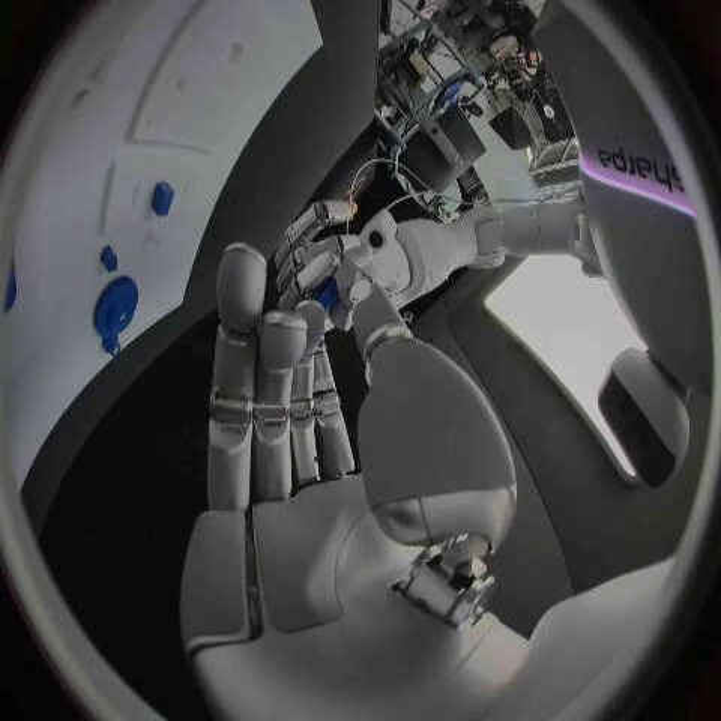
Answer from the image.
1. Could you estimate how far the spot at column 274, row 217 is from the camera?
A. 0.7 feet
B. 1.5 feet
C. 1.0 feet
B
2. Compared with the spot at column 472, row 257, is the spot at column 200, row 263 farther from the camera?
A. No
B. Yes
A
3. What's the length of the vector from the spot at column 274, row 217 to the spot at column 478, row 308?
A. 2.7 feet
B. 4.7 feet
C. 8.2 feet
C
